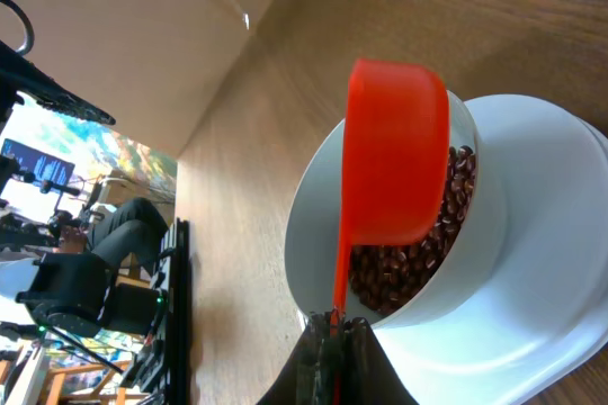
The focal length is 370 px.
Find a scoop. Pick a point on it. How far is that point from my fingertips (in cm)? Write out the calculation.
Where the fingertips would meet: at (343, 335), depth ~ 9.5 cm
Scoop: at (396, 129), depth ~ 10.0 cm
Ahead = object depth - fingertip depth = 10.0 - 9.5 = 0.5 cm
Right of the fingertips ~ 1.4 cm
Down from the fingertips ~ -5.4 cm
Straight-line distance = sqrt(ahead**2 + right**2 + down**2) = sqrt(0.5**2 + 1.4**2 + (-5.4)**2) = 5.6 cm
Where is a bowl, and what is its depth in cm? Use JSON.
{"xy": [464, 271], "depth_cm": 13.8}
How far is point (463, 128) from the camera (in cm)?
17.0
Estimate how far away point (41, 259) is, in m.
0.436
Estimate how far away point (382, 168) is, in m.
0.099
